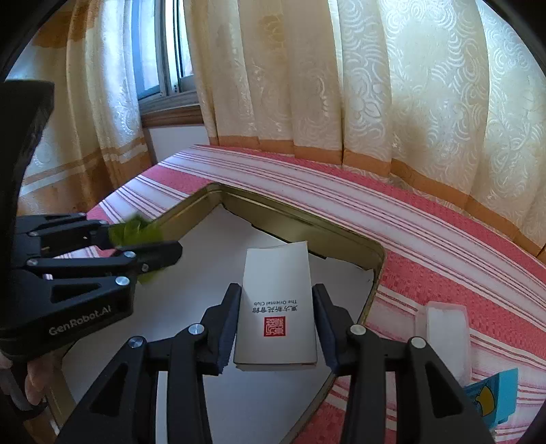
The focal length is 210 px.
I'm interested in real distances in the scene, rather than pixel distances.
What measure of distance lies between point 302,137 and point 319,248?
0.249m

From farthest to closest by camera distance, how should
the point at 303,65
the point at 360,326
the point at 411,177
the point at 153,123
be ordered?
1. the point at 153,123
2. the point at 411,177
3. the point at 303,65
4. the point at 360,326

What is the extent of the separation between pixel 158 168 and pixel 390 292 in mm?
492

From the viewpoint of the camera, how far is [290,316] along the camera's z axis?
0.100 meters

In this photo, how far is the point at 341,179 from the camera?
33.1cm

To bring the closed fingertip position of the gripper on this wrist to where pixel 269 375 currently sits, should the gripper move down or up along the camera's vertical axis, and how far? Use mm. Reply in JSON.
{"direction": "down", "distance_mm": 65}

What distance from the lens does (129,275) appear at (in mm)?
87

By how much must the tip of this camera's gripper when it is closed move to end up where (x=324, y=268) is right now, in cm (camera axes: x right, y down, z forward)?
(4.4, -0.6, 6.1)

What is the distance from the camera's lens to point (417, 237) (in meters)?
0.227

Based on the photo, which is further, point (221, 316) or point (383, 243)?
point (383, 243)

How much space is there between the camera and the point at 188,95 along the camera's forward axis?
537mm

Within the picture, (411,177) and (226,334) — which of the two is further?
(411,177)

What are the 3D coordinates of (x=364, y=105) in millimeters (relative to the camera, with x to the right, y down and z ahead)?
(135, -196, 252)

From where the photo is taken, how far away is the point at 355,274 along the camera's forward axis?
0.177 m

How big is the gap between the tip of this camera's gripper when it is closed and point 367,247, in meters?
0.082

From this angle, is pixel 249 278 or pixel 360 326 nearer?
pixel 360 326

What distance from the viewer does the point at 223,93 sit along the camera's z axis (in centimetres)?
35.9

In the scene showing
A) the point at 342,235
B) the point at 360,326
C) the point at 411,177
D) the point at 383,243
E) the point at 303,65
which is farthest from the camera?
the point at 411,177

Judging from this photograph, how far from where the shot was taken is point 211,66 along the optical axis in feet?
1.047

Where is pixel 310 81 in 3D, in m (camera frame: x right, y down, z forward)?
(0.057, -0.248, 0.269)

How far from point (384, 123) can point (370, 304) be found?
11.05 inches

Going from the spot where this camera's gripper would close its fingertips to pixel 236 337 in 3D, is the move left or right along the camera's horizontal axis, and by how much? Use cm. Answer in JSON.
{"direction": "left", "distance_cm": 2.0}

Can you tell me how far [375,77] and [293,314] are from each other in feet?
1.019

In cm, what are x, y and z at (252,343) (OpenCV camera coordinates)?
(-1.1, 5.2, 9.2)

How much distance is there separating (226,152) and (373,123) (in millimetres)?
313

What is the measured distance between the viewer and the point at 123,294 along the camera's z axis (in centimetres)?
7.0

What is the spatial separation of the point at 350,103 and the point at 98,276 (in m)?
0.355
